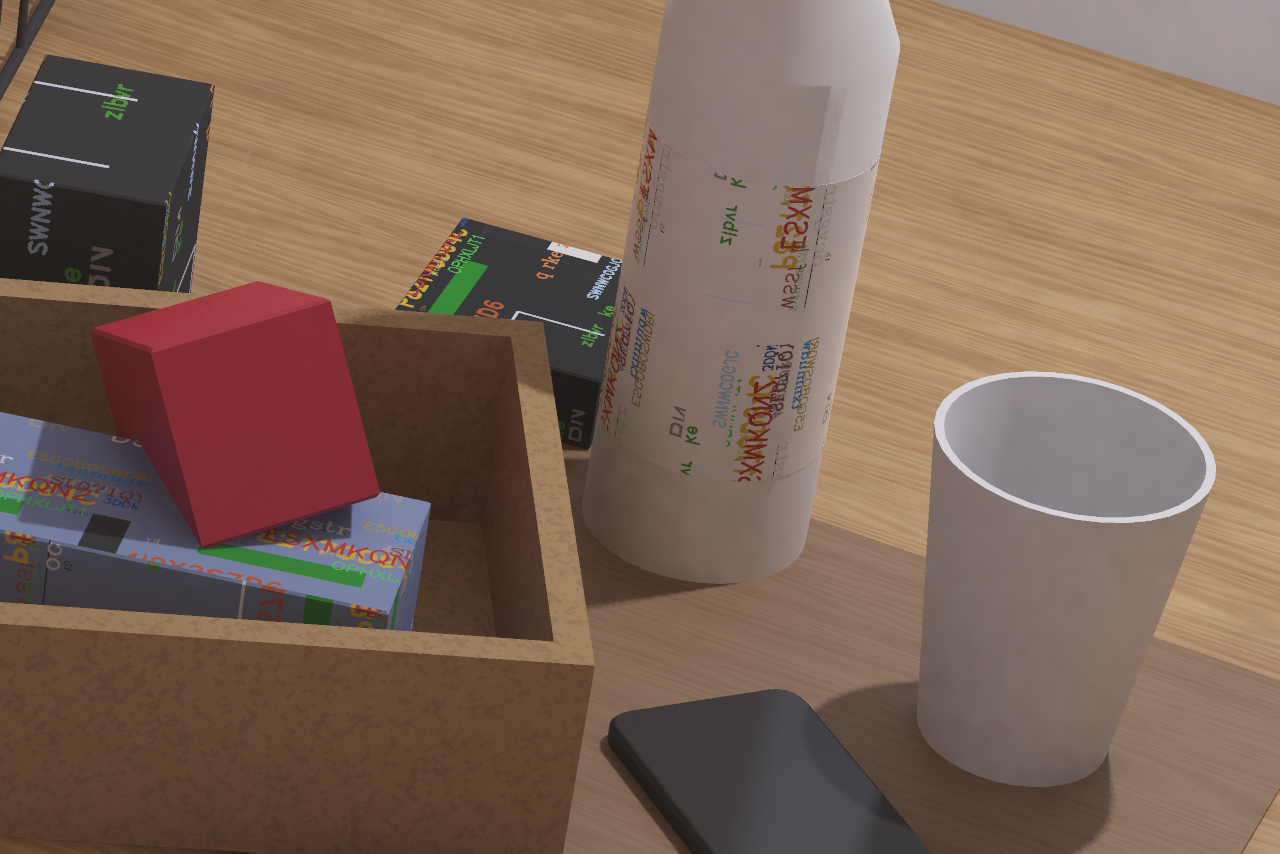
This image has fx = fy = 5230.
What's the length of the vector from the spot at pixel [1177, 530] to the block at [240, 408] (meters)? Digits only. 0.29
How far away does the block at [240, 408] sit from the point where this was shot (meters)? Digits only. 1.57
Measure the cup at [1044, 578] to the box at [104, 177], straight line. Report lengths in meters. Digits only. 0.35
Find the distance between the spot at pixel [414, 698] and the spot at pixel [293, 292]. Report lengths in meters. Digits only. 0.15
Give me the range from the camera to the box at [104, 177]. Report lengths in meters. Digits only. 1.72
